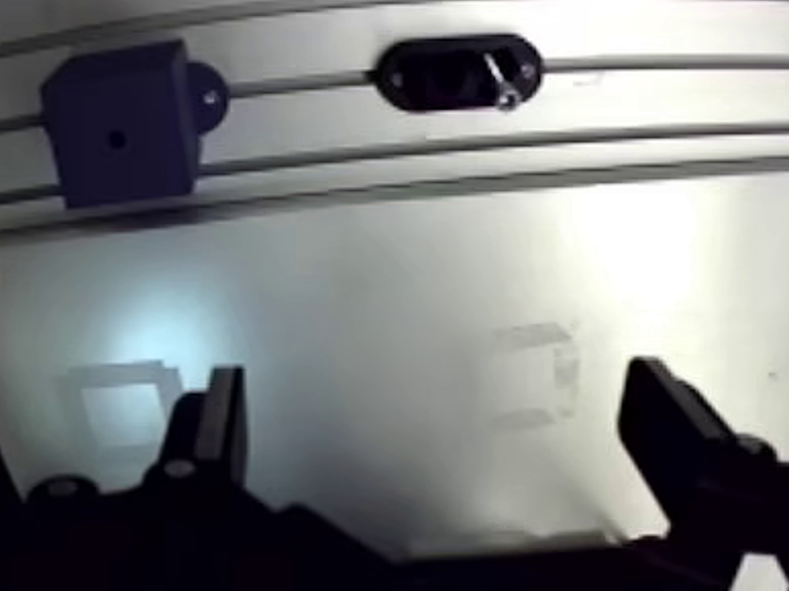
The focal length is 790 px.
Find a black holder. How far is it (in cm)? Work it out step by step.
Position in the image: (459, 72)
Edge pixels: (454, 36), (457, 110)
Apparent span = sqrt((457 - 454)**2 + (110 - 36)**2) = 74 px
Physical span ~ 4.6 cm
Depth = focal length * physical span / apparent span = 790 * 4.6 / 74 = 49.1 cm
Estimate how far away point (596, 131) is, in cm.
49.3
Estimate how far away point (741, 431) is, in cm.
61.1
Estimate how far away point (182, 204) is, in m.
0.51
